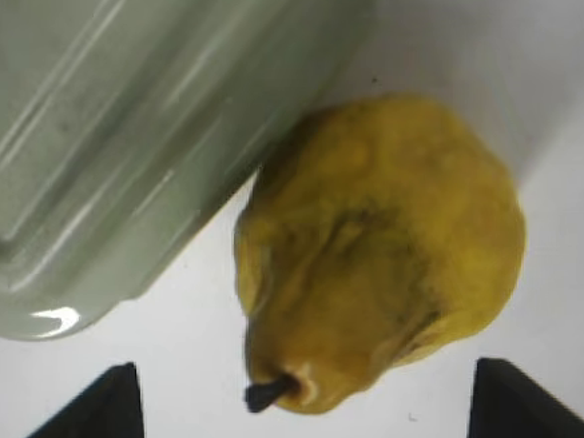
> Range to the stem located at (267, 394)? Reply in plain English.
In camera coordinates, the stem located at (267, 394) has a depth of 12.5 centimeters.
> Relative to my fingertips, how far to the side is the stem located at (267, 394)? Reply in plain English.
Relative to the jaws, the side-to-side position of the stem located at (267, 394) is 0.7 centimeters to the left.
